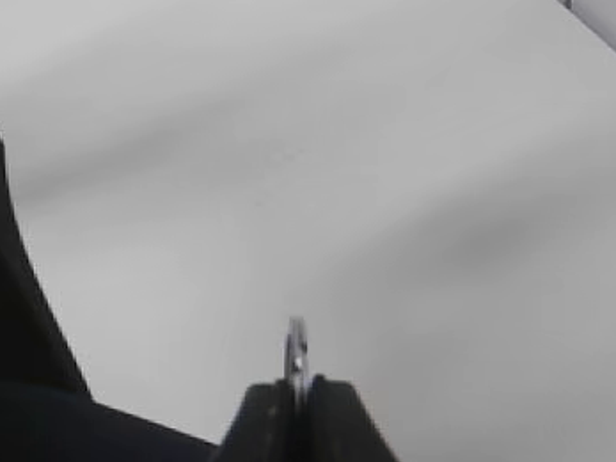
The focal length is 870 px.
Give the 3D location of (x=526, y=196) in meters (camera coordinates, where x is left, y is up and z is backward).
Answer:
(-0.097, 0.015, -0.387)

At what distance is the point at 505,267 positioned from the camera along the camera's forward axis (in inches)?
14.37

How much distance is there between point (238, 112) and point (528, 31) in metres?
0.158

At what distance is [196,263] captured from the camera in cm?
41.3

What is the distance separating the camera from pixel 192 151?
18.31 inches

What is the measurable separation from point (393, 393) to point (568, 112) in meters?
0.166

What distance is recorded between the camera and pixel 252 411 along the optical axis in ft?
0.345

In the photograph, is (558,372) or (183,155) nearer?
(558,372)

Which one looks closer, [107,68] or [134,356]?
[134,356]

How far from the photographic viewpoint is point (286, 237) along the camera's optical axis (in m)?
0.408

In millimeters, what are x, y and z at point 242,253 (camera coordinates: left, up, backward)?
(31, -10, -409)

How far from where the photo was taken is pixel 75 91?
52.7 cm

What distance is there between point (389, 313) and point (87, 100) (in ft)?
0.823

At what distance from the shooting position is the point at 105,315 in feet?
1.336

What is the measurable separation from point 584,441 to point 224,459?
0.243 m

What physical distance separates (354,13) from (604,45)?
5.60 inches

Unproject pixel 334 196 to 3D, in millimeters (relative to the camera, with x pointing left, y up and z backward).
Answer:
(-13, 17, -417)

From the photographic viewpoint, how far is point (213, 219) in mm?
428

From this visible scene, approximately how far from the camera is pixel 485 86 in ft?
1.438

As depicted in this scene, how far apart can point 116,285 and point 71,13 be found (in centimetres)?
24.6

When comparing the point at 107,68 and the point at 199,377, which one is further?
the point at 107,68
